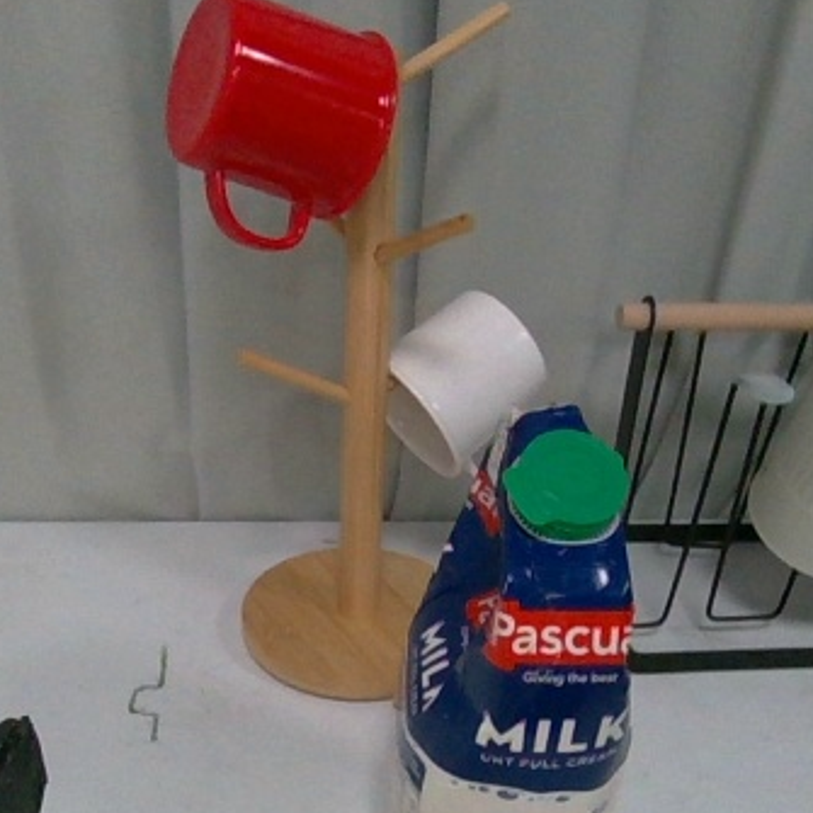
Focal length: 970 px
how far sideways is the cup at pixel (469, 365) from the tool tip
Give it in cm.

right: 5.6 centimeters

Which way should I jog the tool to line it up with the red mug at pixel (280, 103), left or right?

left

how far ahead along the gripper direction is the cup at pixel (469, 365)
Give it in cm.

36.1 centimeters

